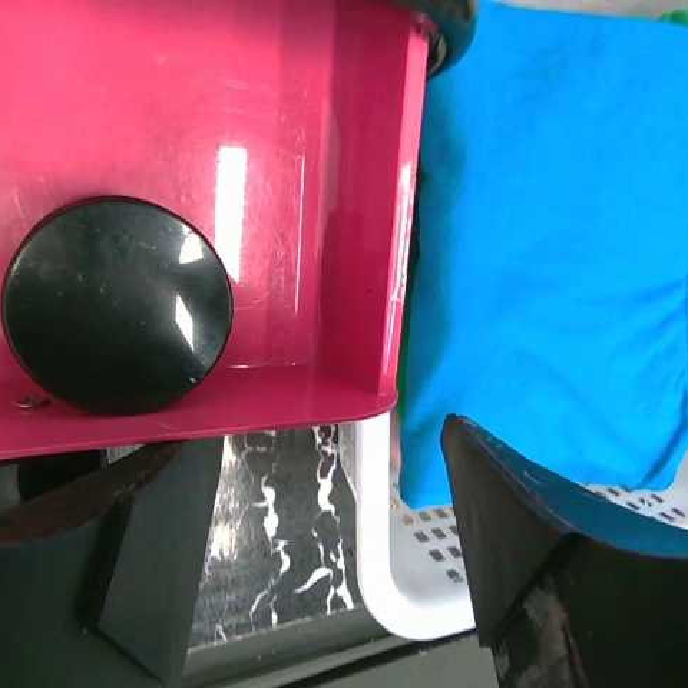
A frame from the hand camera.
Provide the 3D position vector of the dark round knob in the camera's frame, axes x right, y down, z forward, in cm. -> (-4.5, -1.1, 11.3)
